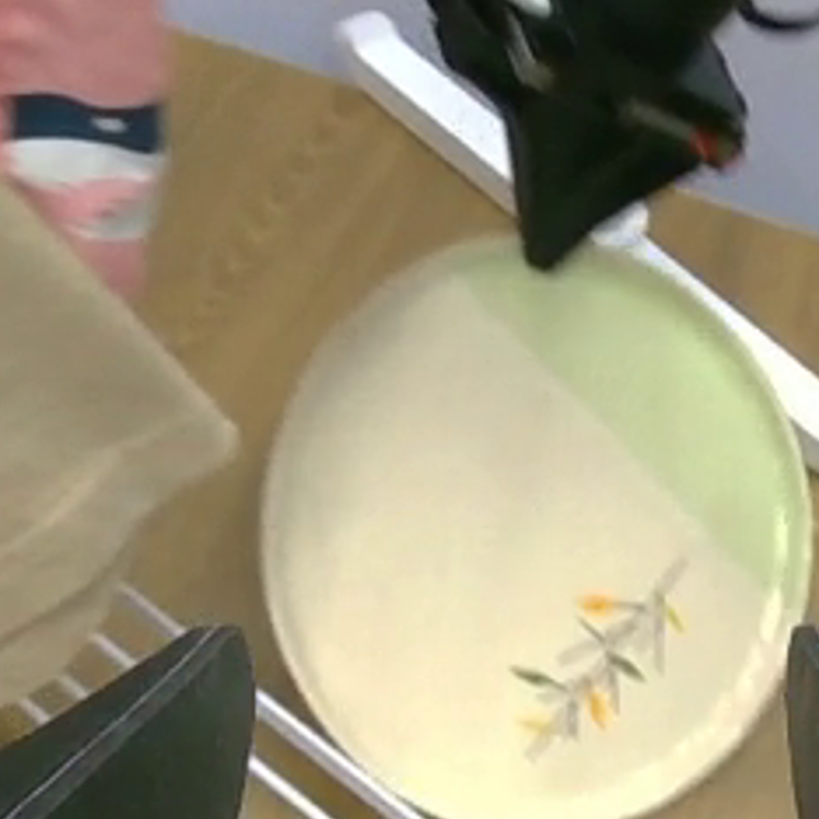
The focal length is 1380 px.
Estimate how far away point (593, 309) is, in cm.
49.8
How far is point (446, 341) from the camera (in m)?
0.487
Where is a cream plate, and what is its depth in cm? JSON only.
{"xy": [537, 512], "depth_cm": 49.6}
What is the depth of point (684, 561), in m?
0.505
